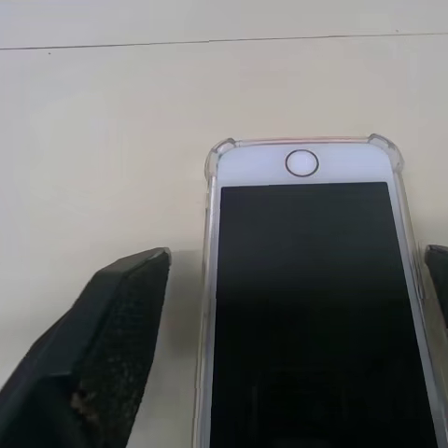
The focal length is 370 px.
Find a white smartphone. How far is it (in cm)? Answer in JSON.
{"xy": [315, 359], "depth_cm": 8.5}
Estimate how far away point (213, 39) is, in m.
0.161
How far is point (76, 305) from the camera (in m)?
0.064
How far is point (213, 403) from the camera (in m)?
0.082
